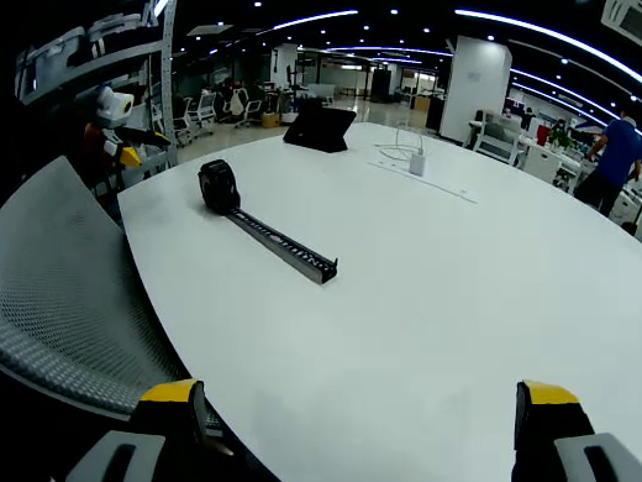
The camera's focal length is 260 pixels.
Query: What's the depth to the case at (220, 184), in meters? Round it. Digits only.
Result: 0.41
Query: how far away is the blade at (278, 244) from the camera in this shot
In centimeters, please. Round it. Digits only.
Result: 35
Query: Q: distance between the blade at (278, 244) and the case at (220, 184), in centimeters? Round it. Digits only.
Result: 16
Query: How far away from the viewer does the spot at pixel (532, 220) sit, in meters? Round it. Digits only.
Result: 0.47
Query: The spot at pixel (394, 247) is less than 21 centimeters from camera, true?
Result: no
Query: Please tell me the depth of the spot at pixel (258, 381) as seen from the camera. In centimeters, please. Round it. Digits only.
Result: 20
